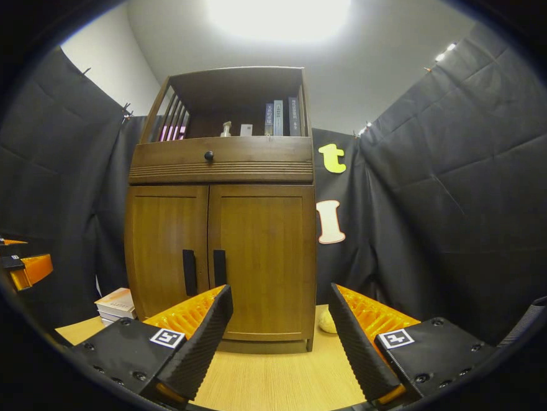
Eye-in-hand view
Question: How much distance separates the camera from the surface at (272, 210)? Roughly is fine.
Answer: 0.50 m

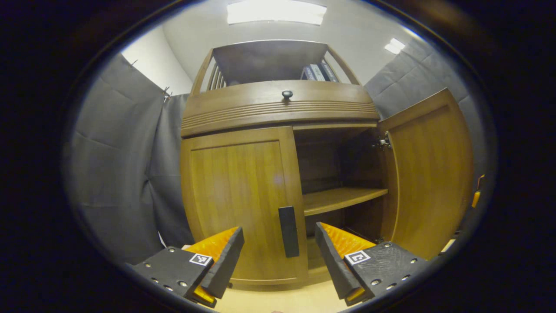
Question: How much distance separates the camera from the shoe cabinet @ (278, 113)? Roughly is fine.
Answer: 0.34 m

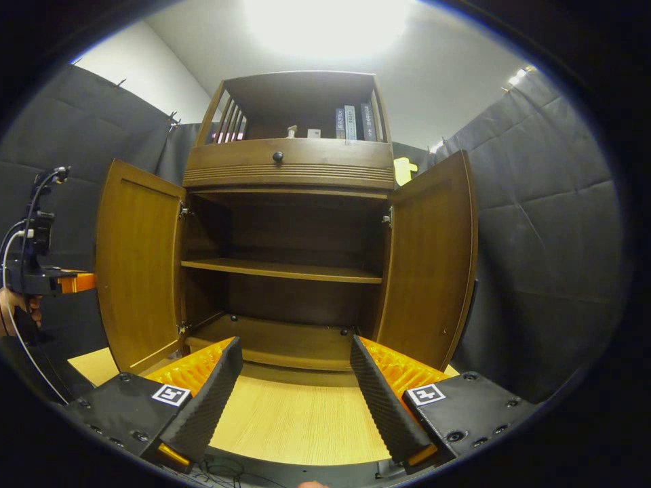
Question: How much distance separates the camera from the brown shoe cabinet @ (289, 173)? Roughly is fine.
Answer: 0.46 m

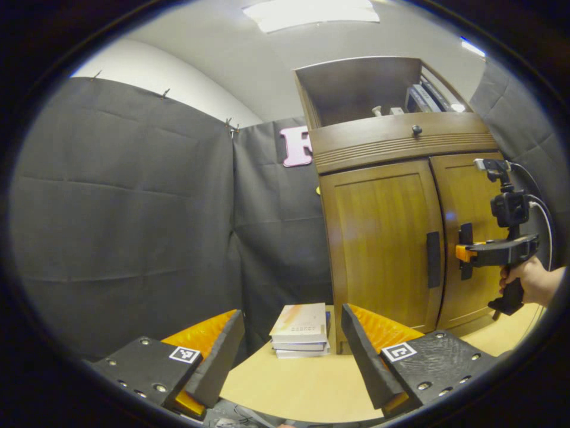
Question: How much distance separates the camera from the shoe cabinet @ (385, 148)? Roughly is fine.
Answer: 0.44 m

